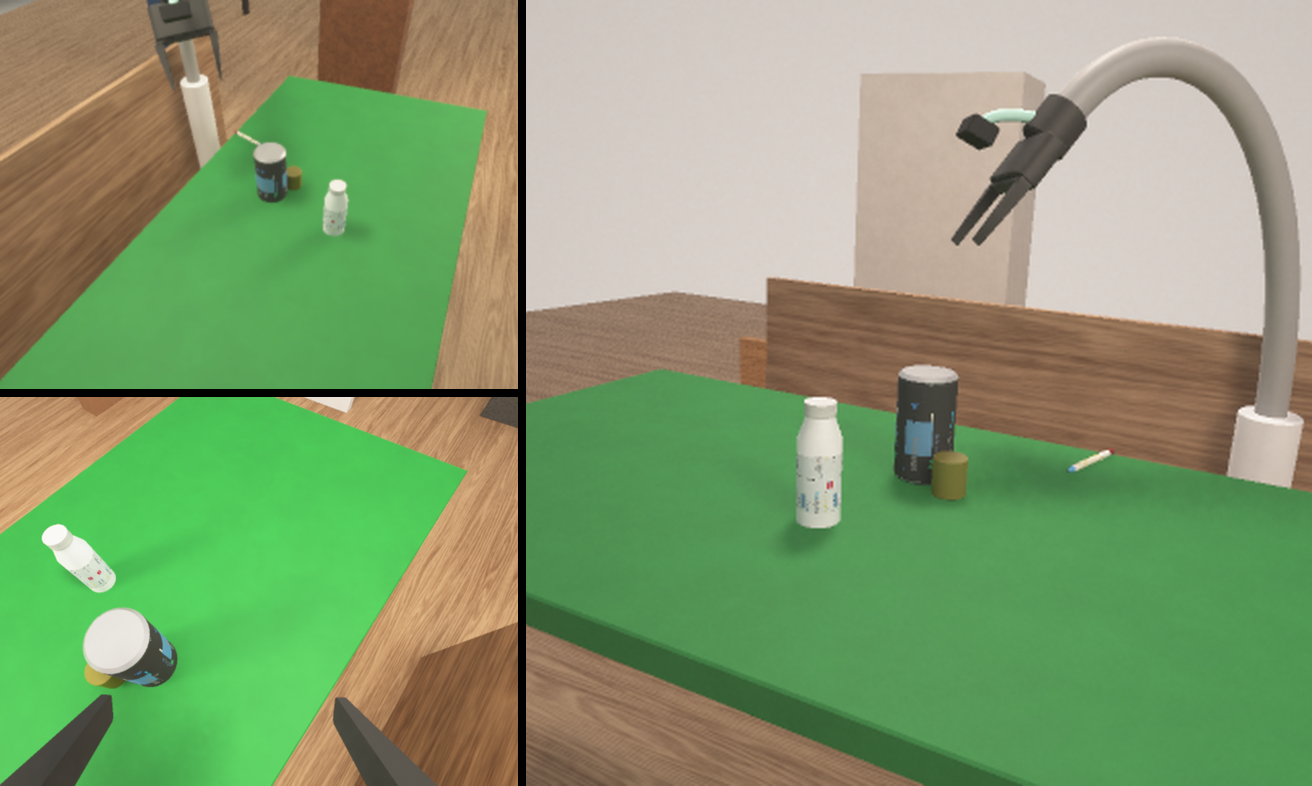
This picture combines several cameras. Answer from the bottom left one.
The can seen at (129,648) sits 244 mm from the camera.
The bottle seen at (79,558) sits 325 mm from the camera.
The spot at pixel (428,576) sits 1235 mm from the camera.
The spot at pixel (291,507) sits 479 mm from the camera.
